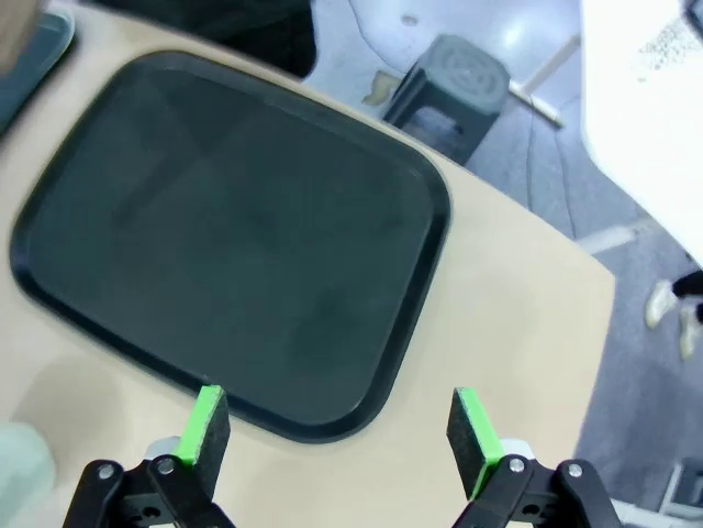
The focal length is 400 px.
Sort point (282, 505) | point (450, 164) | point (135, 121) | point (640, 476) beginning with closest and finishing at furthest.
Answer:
1. point (282, 505)
2. point (135, 121)
3. point (450, 164)
4. point (640, 476)

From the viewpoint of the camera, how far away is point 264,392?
0.920ft

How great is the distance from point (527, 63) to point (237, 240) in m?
1.86

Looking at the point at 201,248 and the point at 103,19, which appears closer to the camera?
the point at 201,248

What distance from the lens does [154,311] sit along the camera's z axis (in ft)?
0.90

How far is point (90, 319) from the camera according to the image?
0.849 feet

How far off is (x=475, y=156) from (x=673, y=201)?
0.96 metres

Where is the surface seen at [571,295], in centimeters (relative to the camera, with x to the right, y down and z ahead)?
(22.8, 2.3, 37.0)

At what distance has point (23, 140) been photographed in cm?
27.3

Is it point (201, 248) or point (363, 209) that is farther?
point (363, 209)

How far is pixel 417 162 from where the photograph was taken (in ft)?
1.14

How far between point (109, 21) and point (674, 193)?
82.2 centimetres

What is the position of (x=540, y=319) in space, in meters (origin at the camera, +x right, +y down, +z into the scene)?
(0.183, 0.045, 0.355)

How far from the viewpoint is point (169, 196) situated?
0.965 ft

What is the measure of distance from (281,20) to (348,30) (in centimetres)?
121.6

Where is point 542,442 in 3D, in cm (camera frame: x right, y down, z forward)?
(18.3, 16.4, 33.0)

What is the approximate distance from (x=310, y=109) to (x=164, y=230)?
164 mm

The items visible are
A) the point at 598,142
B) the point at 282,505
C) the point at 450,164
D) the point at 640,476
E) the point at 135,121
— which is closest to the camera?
the point at 282,505

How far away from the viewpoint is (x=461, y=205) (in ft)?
1.17

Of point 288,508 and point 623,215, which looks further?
point 623,215

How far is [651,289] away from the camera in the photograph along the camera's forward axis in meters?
1.52

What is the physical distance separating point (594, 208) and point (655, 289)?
0.54m

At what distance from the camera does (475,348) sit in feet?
1.09
